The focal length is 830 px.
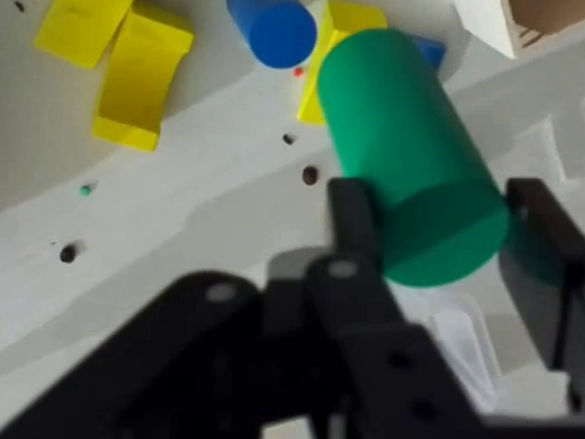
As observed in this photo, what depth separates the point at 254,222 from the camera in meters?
0.444

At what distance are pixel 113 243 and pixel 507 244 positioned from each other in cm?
29.7

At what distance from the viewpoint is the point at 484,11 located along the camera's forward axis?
0.375 metres

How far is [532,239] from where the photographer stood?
15.2 centimetres

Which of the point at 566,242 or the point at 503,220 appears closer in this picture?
the point at 566,242

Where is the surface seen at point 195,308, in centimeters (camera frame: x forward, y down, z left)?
(11.7, 1.2, 1.4)

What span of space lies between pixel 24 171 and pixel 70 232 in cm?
4.1

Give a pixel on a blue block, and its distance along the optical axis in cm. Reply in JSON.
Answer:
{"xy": [273, 19], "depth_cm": 33.3}

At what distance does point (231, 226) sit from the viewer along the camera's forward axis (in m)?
0.442

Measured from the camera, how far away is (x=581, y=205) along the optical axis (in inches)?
19.28

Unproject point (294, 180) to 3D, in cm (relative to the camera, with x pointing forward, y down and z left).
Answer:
(43.8, -2.1, -0.1)

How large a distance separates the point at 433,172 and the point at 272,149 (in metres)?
0.270

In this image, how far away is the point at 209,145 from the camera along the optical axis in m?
0.417

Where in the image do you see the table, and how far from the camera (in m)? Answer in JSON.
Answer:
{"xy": [221, 185], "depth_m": 0.429}

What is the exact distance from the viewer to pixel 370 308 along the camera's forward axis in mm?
119

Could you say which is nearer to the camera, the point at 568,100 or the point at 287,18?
the point at 287,18

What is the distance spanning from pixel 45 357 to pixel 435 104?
0.334m

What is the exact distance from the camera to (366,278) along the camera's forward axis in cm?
12.7

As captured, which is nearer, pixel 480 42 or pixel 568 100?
pixel 480 42

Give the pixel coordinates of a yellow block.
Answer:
(350, 16)
